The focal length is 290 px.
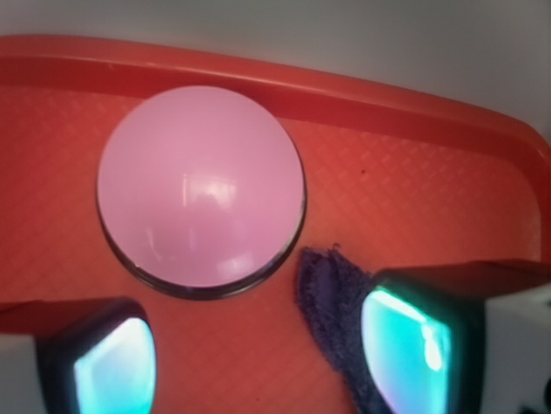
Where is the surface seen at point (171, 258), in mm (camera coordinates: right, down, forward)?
(-34, 16, 90)

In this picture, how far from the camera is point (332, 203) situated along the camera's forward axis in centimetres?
13.7

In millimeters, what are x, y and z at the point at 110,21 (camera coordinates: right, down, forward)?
(-66, -75, 107)

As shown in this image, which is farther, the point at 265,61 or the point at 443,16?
the point at 265,61

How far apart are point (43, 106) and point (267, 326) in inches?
5.60

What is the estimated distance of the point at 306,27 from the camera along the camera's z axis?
11.0cm

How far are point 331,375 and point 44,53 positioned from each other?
0.621 feet

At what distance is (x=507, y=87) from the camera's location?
0.131m

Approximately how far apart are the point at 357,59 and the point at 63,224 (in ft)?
0.475

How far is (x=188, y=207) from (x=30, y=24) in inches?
4.29

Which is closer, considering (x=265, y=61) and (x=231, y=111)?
(x=231, y=111)

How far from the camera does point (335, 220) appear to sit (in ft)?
0.447

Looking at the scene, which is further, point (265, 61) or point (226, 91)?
point (265, 61)

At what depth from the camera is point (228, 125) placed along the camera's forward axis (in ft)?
0.325

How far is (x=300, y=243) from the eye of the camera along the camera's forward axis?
13.2cm

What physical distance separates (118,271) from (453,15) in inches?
6.49

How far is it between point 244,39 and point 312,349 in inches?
5.36

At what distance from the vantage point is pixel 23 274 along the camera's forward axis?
109mm

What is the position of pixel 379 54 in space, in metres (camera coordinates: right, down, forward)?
(0.044, -0.064, 0.120)

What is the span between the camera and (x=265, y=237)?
0.317 ft

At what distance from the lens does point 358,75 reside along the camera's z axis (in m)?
0.131
